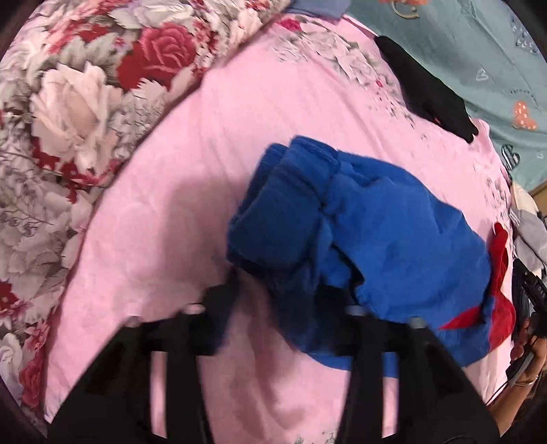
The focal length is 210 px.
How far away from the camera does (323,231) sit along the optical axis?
104 millimetres

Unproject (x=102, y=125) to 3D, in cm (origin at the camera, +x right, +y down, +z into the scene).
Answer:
(-10.5, -5.7, 8.8)

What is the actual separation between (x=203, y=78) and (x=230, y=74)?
35 millimetres

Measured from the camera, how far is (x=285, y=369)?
0.367 feet

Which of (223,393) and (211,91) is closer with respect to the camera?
(223,393)

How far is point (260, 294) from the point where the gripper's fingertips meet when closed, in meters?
0.017

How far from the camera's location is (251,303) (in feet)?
0.418

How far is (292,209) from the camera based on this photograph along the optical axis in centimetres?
10.9

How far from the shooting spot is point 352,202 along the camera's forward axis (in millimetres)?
107

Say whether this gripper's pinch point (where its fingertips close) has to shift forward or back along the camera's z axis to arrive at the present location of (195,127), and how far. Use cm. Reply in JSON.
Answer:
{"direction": "forward", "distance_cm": 3.0}

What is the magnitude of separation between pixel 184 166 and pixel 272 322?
129mm

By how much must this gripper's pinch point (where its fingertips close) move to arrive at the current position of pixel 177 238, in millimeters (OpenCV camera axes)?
(-64, -20, 2)

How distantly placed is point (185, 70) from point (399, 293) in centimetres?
24.3

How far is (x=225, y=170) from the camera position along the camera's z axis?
0.156 meters

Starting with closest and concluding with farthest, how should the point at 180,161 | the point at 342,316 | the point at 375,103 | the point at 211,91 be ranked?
the point at 342,316 < the point at 180,161 < the point at 211,91 < the point at 375,103

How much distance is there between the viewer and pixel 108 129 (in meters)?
0.095

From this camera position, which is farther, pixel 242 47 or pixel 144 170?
pixel 242 47

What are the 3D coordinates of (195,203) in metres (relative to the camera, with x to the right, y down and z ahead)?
(-0.055, -0.010, 0.143)

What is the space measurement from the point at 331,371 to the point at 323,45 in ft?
1.383

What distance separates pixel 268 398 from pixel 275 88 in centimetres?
28.0

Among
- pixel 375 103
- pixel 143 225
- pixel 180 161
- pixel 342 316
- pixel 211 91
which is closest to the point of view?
pixel 342 316

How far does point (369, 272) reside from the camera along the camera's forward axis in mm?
112

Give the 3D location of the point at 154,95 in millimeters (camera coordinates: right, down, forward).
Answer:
(-90, -93, 122)

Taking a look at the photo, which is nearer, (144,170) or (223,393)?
(223,393)

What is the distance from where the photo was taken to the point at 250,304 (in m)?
0.127

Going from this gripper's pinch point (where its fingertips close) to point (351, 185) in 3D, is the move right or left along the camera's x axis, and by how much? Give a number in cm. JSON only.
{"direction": "right", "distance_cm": 4.3}

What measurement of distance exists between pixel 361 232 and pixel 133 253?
14.3 cm
